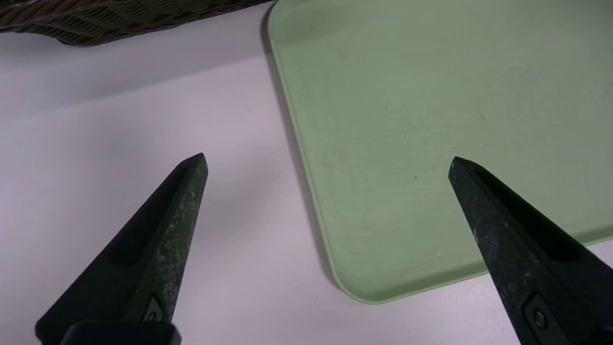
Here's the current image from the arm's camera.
The real-world distance between the spot at column 123, row 123 and the green tray at column 434, row 118 is approximately 26.7 centimetres.
In camera coordinates, the green tray at column 434, row 118 has a depth of 27.9 centimetres.
From the viewpoint of this photo, the spot at column 148, row 93 is 28.2 centimetres away.
The distance of the spot at column 392, row 130 from the spot at column 148, row 93 is about 21.4 centimetres.
The distance from the camera to the spot at column 123, row 123 is 27.8 centimetres.
The distance from the camera to the spot at column 400, row 43 comes out to 28.8 centimetres.
From the look of it, the spot at column 242, row 318 is 25.8 centimetres from the camera.
From where the picture was taken, the spot at column 392, row 130 is about 27.8 centimetres away.
